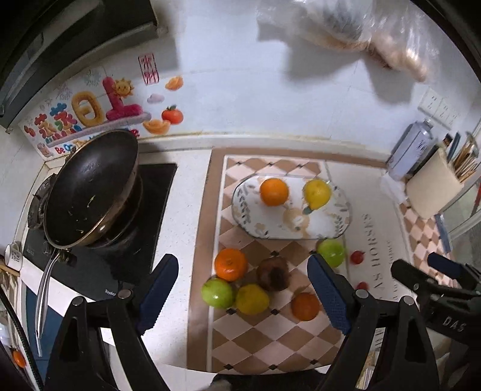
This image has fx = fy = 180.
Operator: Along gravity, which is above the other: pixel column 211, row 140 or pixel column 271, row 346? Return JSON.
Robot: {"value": "pixel column 211, row 140"}
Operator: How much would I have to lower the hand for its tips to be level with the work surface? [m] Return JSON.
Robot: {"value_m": 0.237}
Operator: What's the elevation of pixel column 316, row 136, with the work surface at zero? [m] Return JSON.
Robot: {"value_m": 0.050}
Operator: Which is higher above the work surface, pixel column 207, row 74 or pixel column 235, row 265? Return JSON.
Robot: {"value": "pixel column 207, row 74"}
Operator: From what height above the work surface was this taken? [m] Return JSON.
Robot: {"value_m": 0.368}
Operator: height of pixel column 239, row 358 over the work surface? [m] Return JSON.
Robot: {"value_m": 0.000}
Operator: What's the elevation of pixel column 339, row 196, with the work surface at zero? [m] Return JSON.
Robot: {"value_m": 0.022}
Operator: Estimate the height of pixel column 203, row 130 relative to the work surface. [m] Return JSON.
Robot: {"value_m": 0.054}
